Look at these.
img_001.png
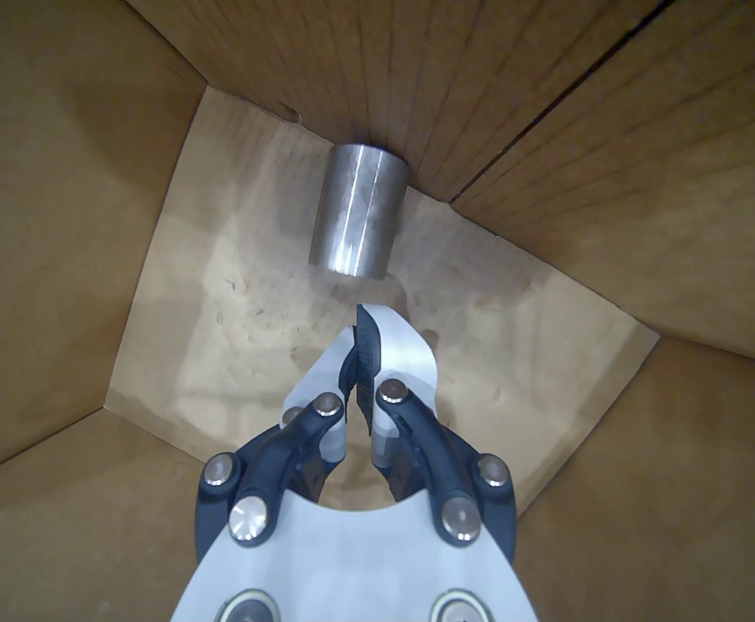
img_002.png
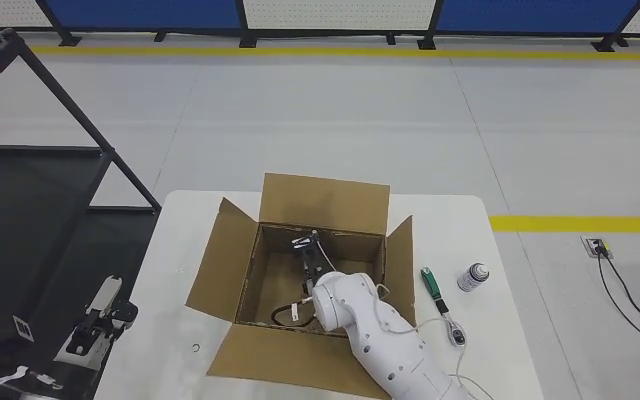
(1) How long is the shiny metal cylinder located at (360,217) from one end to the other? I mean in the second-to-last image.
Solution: 5.3 centimeters
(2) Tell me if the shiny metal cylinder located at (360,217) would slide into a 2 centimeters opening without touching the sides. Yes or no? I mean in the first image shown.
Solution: No
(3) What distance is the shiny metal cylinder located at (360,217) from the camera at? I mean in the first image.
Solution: 11.8 centimeters
